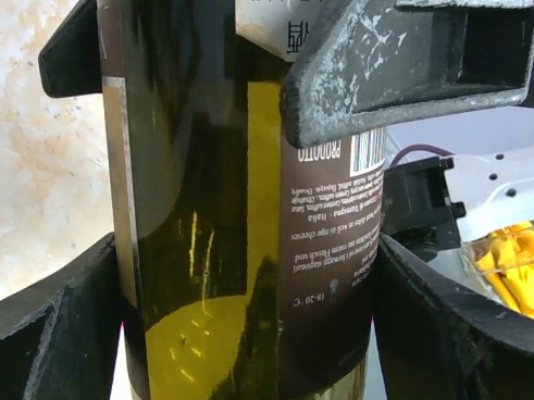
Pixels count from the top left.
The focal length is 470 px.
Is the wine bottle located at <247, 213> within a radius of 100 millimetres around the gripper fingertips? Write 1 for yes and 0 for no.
1
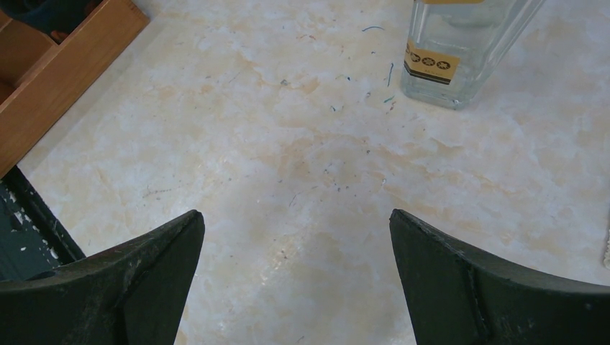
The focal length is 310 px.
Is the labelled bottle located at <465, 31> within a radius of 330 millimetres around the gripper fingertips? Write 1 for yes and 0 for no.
1
